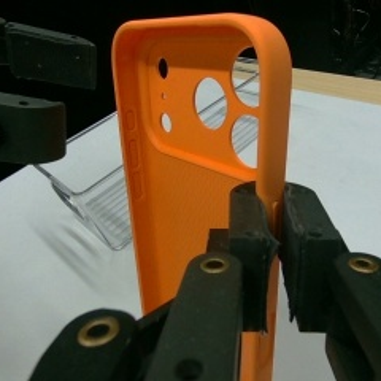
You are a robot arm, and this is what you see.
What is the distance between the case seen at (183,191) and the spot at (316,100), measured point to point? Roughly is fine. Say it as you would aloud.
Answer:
Fifteen inches.
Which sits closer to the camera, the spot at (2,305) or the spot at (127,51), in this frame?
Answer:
The spot at (127,51).
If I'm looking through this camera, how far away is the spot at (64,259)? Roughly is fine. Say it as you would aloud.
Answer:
Fourteen inches.
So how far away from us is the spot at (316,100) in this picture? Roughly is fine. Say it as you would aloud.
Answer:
Seventeen inches.
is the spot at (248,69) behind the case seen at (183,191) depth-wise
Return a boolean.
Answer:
True
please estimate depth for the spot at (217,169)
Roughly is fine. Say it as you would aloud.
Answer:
Four inches.
